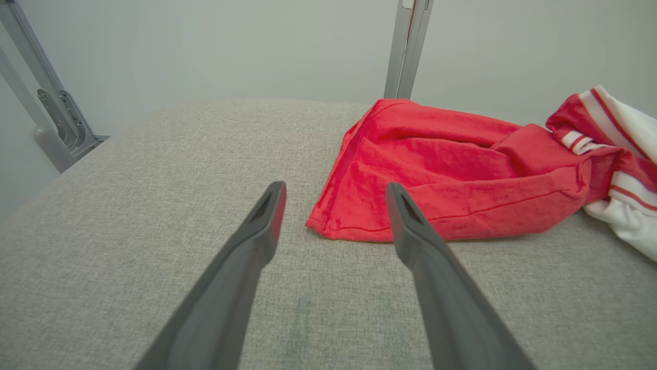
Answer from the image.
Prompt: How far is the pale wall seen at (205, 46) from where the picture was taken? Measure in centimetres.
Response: Roughly 63.5 cm from the viewpoint.

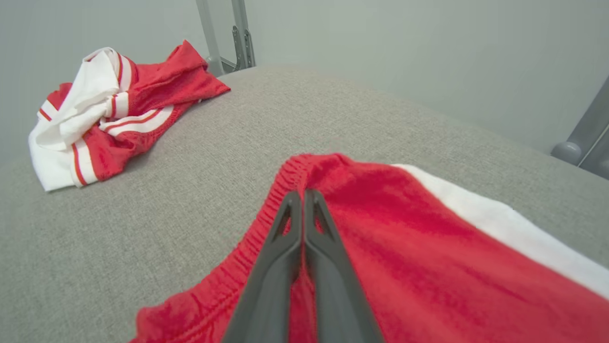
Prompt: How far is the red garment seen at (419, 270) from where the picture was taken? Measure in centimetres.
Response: Roughly 14.1 cm from the viewpoint.

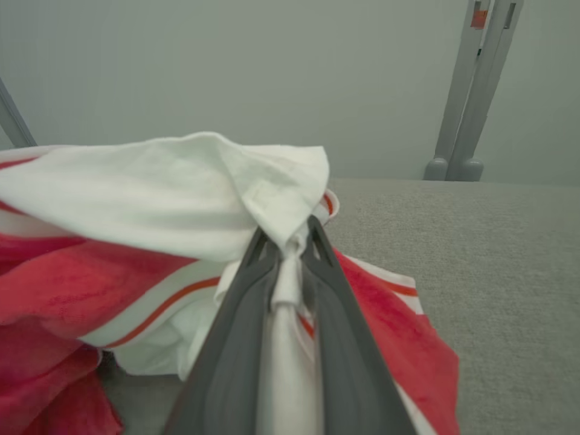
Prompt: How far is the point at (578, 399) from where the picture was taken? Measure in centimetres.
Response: Roughly 14.0 cm from the viewpoint.

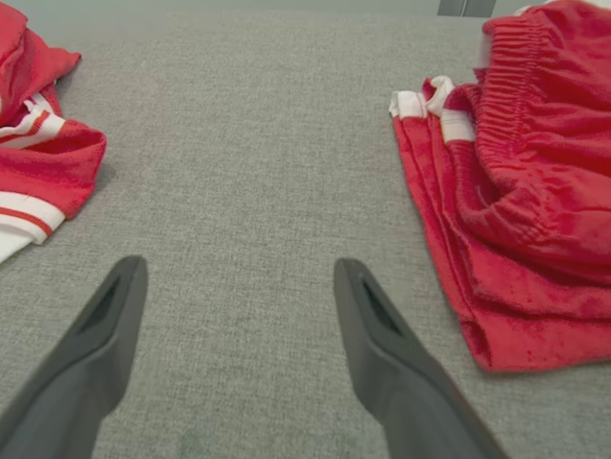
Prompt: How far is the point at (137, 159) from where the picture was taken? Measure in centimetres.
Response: Roughly 23.0 cm from the viewpoint.

